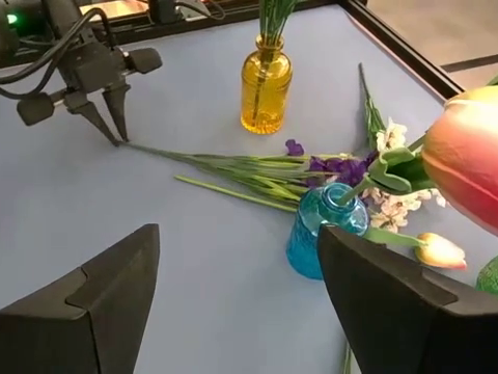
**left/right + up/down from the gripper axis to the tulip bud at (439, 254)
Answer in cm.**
Right 21.7 centimetres, down 13.0 centimetres

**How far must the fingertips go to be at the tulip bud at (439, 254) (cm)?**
About 32.2 centimetres

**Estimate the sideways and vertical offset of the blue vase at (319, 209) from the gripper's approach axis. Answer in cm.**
Right 8.0 centimetres, down 6.9 centimetres

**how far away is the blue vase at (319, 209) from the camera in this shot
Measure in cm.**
About 29.7 centimetres

